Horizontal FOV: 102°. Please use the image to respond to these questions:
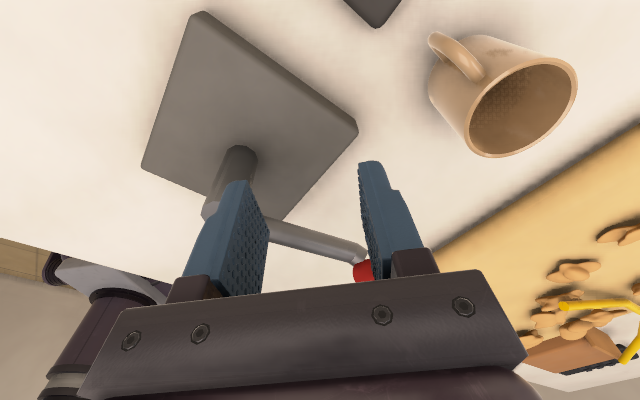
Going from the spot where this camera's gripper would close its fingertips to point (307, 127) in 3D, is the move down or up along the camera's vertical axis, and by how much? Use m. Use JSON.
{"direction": "up", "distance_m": 0.075}

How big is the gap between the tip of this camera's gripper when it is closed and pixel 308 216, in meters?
0.28

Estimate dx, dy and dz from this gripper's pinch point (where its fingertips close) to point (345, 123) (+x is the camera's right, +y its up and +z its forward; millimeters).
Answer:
(32, 79, 138)

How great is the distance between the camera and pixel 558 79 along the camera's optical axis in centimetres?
19.9

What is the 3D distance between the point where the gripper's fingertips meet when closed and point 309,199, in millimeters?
251

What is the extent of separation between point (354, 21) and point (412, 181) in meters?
0.21

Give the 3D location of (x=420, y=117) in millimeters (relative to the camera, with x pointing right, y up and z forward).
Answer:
(117, 96, 303)

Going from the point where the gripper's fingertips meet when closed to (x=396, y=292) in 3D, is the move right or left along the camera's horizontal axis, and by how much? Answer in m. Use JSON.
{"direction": "right", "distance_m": 0.024}

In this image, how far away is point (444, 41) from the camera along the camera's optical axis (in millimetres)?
194

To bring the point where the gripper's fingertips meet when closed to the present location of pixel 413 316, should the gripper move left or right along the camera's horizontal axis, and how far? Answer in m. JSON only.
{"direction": "right", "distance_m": 0.026}

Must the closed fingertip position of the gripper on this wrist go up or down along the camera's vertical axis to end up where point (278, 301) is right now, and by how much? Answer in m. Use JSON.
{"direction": "down", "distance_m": 0.025}

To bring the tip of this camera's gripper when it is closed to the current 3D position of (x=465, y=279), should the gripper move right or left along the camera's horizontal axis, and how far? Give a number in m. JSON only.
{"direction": "right", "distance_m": 0.040}

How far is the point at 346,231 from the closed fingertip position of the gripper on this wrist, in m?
0.31

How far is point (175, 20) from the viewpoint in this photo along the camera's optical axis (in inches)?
9.18

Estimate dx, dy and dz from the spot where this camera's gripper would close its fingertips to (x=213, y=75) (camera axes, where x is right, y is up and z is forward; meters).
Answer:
(-0.089, 0.111, 0.101)

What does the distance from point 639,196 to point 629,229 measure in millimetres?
50

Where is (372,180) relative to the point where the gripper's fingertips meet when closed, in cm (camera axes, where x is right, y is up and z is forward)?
(2.6, 0.8, -2.7)

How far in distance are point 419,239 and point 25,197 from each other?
20.43 inches

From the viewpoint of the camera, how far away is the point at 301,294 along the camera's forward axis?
6.6 centimetres

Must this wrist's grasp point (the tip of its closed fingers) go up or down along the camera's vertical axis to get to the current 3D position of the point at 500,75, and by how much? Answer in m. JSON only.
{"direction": "up", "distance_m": 0.088}
